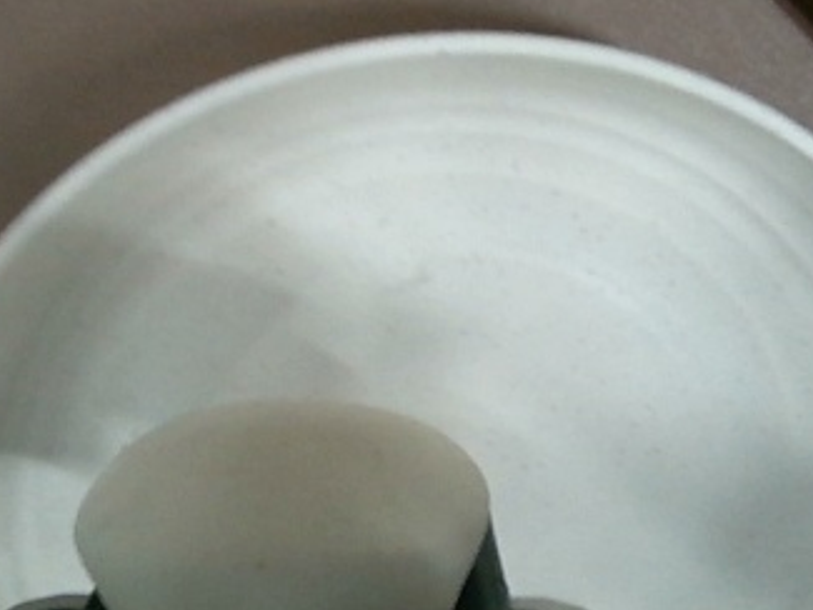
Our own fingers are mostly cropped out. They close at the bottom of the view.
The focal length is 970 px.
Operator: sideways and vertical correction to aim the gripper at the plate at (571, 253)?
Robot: 4.6 centimeters to the right, 5.6 centimeters up.
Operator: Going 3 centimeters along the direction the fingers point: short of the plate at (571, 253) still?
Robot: No.
